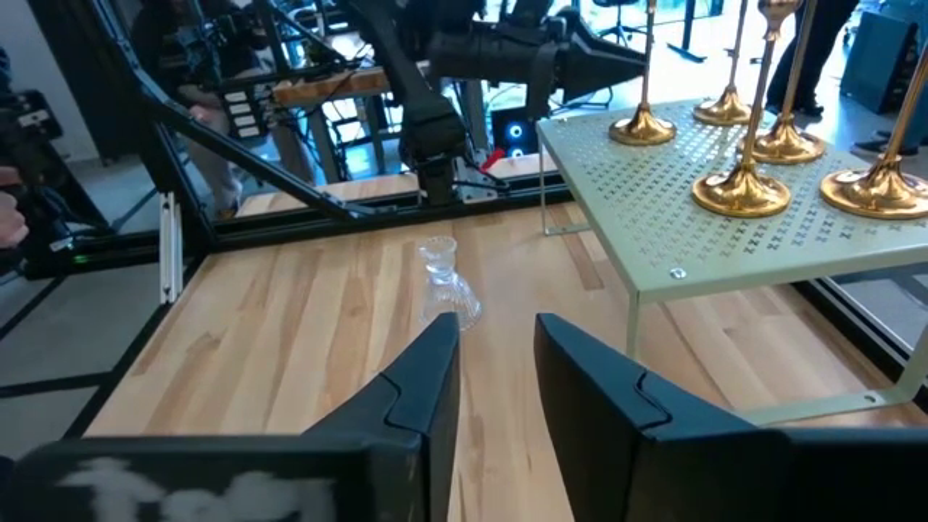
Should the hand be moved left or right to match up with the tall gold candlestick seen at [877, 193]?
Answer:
right
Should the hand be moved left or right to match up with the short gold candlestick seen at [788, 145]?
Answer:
right
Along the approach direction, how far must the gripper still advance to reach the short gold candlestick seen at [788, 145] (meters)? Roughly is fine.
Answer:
about 0.31 m
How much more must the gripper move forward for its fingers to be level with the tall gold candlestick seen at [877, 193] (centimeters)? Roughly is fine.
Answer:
about 22 cm
